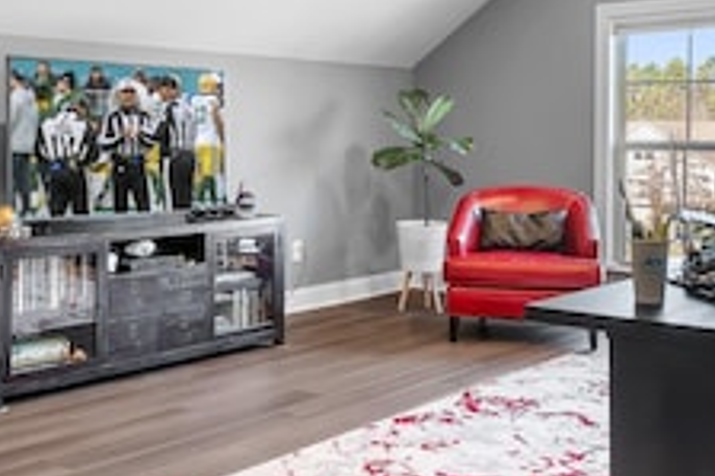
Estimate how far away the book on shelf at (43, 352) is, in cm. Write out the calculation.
Endpoints: (8, 363), (85, 349)
Real span ≈ 36.8 cm
Apparent span = √((85 − 8)² + (363 − 349)²) = 78 px
Focal length ≈ 970 px
Distance from the camera = focal length × real span ÷ apparent span = 970 × 36.8 ÷ 78 = 457.6 cm
